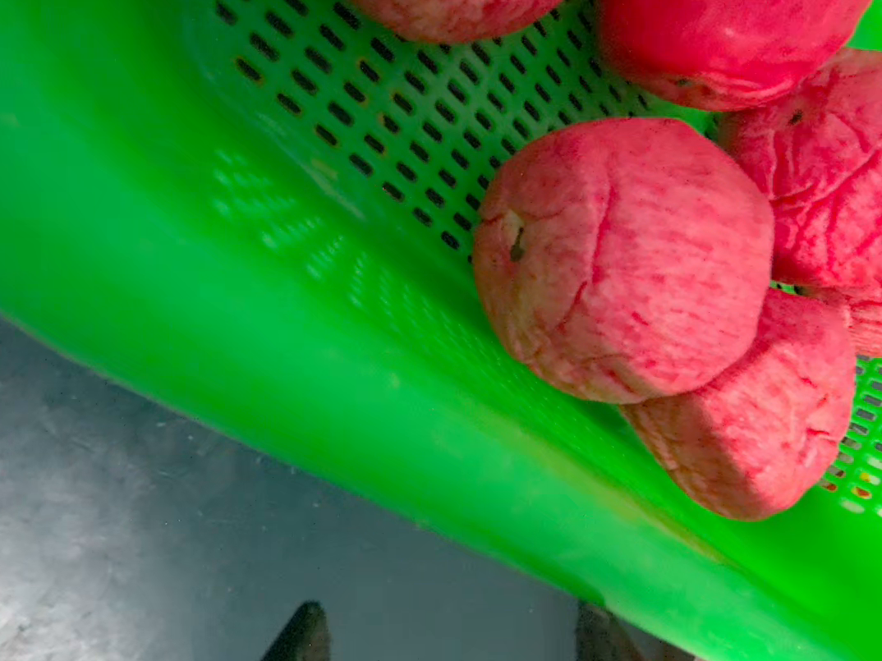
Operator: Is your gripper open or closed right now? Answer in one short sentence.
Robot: My gripper is open.
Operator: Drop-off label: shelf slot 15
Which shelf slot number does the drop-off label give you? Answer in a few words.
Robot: Slot 15
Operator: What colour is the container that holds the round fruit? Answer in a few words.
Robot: Bright green
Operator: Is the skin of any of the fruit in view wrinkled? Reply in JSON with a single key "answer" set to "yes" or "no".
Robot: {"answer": "yes"}
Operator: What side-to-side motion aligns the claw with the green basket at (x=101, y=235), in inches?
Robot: left by 1.4 in
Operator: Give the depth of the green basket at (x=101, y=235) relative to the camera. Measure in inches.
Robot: 2.1 in
